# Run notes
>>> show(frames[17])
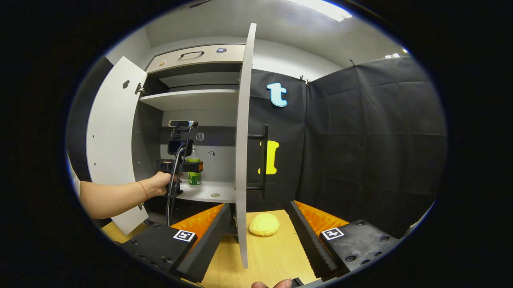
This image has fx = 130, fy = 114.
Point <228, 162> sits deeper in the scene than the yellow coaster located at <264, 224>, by 16.5 centimetres.
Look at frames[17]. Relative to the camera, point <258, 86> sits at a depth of 107.5 centimetres.
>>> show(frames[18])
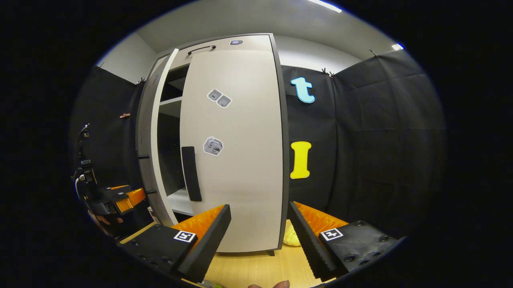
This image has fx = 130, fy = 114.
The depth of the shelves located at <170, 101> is 35.6 centimetres.
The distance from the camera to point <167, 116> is 50.4 centimetres.
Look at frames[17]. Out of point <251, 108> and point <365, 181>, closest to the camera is point <365, 181>.
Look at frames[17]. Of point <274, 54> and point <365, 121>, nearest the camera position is point <365, 121>.
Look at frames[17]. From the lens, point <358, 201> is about 59.8 centimetres away.
